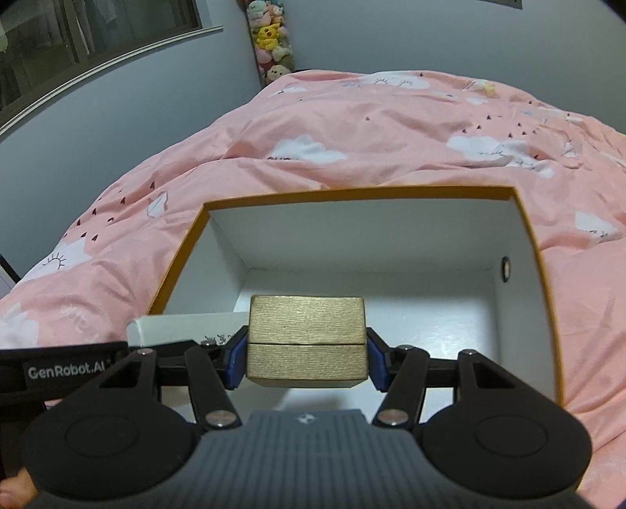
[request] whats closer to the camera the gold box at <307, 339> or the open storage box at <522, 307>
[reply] the gold box
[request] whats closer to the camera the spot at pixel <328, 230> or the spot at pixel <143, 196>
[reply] the spot at pixel <328, 230>
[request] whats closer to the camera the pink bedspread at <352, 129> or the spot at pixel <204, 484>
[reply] the spot at pixel <204, 484>
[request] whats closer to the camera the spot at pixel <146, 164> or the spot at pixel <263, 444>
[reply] the spot at pixel <263, 444>
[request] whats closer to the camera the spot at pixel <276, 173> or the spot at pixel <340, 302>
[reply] the spot at pixel <340, 302>
